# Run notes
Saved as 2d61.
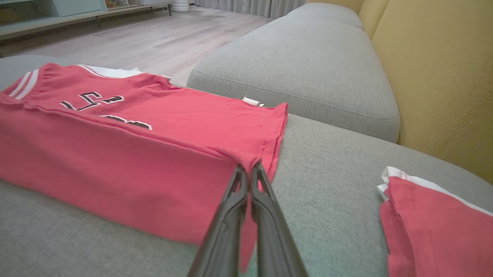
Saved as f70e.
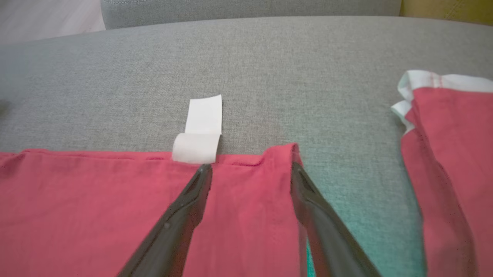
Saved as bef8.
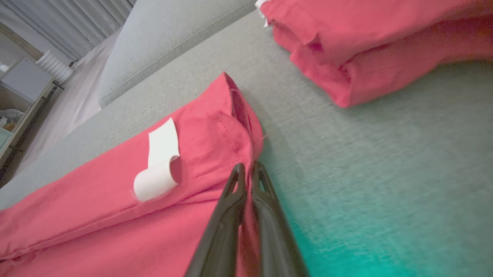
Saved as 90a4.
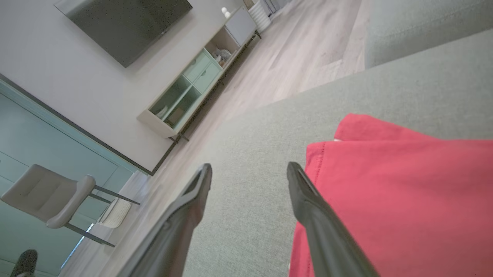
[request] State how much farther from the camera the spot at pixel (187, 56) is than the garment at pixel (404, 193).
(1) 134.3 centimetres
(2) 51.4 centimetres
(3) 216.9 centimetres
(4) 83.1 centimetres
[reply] 3
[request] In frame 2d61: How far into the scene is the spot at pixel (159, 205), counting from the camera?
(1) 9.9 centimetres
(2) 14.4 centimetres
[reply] 2
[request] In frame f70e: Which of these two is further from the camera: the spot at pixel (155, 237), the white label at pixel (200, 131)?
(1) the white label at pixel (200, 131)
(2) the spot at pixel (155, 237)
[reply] 1
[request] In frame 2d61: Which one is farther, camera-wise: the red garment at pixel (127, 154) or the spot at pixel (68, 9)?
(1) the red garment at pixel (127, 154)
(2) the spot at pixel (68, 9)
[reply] 2
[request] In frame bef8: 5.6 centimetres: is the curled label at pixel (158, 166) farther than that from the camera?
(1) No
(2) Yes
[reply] 2
